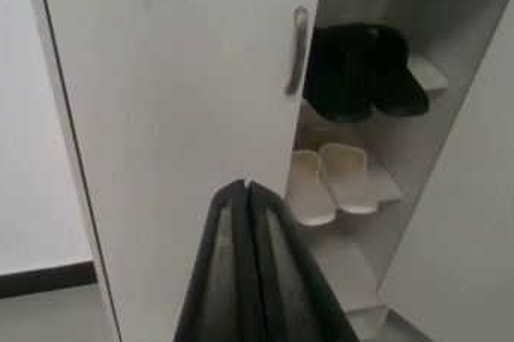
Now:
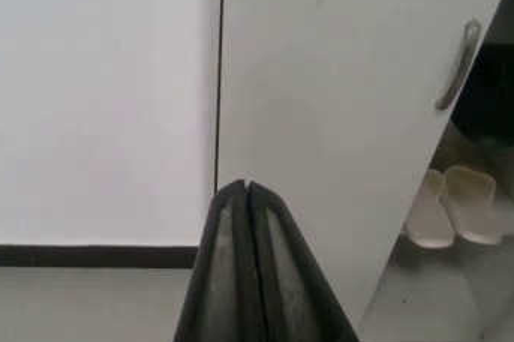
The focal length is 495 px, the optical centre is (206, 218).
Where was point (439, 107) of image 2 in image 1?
[288, 92]
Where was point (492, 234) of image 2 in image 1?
[369, 203]
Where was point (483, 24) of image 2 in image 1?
[309, 10]
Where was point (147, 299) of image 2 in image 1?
[57, 322]
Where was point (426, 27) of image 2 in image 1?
[257, 18]
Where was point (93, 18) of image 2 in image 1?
out of view
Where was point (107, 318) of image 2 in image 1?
out of view
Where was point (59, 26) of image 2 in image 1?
out of view
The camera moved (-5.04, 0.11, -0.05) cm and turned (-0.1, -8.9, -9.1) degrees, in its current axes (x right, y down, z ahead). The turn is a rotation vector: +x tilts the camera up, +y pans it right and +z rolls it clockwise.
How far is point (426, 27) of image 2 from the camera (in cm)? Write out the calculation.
In image 1: (257, 18)
Lens distortion: small
Without the rotation = (257, 18) rotated by (0.1, 8.9, 9.1) degrees = (369, 27)
Parallax in x = 369 - 426 = -57 px
Pixels from centre = 369 - 206 = 163 px
Depth = (focal length × move right - pixels from centre × move ahead) / parallax = (495 × (-5.04) - 163 × (-0.05)) / (-57) = (-2494.8 - (-8.15)) / (-57) = -2486.65 / (-57) = 43.6 cm
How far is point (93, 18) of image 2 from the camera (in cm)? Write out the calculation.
In image 1: out of view, so can't triangulate
Depth ≈ 71.2 cm
